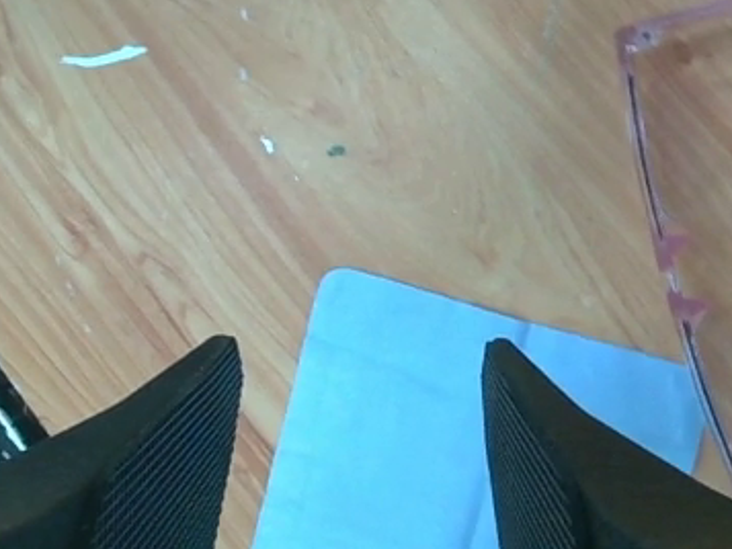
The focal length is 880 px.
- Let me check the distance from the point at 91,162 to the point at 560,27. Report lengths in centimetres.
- 17.5 centimetres.
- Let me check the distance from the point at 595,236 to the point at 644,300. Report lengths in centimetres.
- 2.6 centimetres.
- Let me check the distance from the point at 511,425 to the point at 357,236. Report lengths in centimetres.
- 19.4 centimetres.
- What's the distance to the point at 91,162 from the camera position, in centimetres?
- 32.7 centimetres.
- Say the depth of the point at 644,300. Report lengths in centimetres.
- 28.1 centimetres.
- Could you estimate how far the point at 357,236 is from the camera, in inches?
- 11.9 inches.
